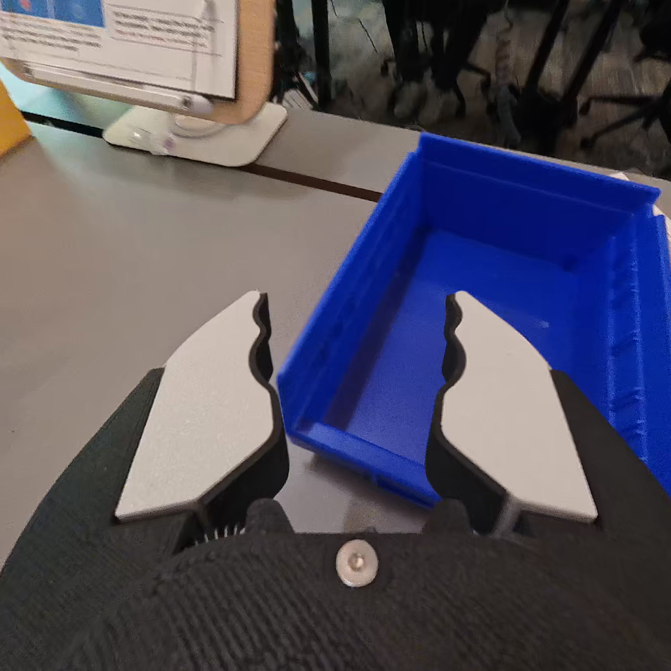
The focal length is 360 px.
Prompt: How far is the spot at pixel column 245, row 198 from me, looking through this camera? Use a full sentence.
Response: The photo places the spot at pixel column 245, row 198 at a depth of 0.439 m.

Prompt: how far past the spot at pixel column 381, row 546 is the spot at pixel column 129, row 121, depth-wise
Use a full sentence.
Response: From the camera, the spot at pixel column 129, row 121 is more distant than the spot at pixel column 381, row 546 by 0.469 m.

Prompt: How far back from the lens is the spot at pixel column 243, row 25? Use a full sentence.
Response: The spot at pixel column 243, row 25 is at a depth of 0.324 m.

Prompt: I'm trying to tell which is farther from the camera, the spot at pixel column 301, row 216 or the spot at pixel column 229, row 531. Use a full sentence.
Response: In terms of distance to the camera, between the spot at pixel column 301, row 216 and the spot at pixel column 229, row 531 the larger belongs to the spot at pixel column 301, row 216.

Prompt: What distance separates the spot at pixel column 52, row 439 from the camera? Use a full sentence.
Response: Along the camera's viewing axis, the spot at pixel column 52, row 439 is 0.294 m out.

